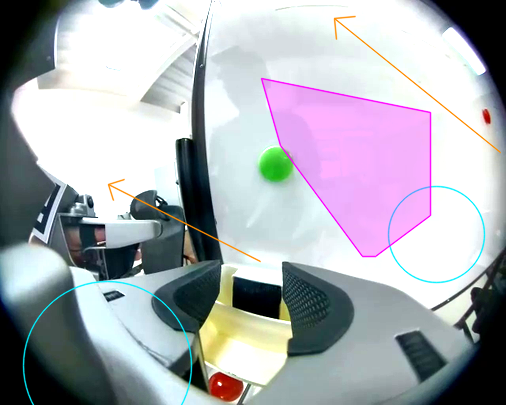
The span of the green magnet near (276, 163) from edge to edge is 3.3 cm.
